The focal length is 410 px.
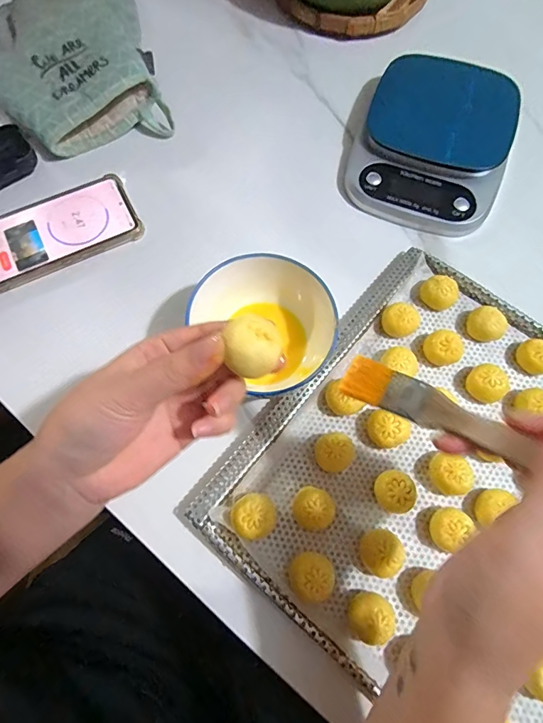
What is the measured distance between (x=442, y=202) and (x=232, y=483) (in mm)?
330

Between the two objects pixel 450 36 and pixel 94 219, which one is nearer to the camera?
pixel 94 219

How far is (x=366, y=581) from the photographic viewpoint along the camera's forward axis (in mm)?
295

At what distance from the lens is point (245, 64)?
0.464m

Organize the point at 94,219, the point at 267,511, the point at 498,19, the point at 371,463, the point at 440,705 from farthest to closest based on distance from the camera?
the point at 498,19, the point at 94,219, the point at 371,463, the point at 267,511, the point at 440,705

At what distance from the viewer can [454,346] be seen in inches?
13.29

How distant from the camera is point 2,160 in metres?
0.407

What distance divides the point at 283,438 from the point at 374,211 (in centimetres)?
24.3

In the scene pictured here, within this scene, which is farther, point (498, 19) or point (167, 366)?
point (498, 19)

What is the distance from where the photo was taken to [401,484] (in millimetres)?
297

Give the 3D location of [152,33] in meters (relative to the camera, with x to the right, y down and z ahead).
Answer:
(-0.139, -0.384, 0.476)

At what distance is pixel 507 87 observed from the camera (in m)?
0.426

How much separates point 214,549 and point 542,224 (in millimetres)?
431

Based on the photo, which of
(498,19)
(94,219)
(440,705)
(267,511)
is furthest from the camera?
(498,19)

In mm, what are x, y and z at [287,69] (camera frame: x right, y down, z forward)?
(19, -339, 472)

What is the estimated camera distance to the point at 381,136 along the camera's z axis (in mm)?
416

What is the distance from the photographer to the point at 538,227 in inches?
16.05

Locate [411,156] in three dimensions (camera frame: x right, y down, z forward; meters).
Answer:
(0.141, -0.206, 0.409)

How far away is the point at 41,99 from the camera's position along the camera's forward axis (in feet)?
1.344

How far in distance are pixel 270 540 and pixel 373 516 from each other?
80mm

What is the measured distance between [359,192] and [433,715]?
39.7 cm

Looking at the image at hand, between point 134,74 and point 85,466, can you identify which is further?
point 134,74

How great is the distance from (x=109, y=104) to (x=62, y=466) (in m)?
0.372
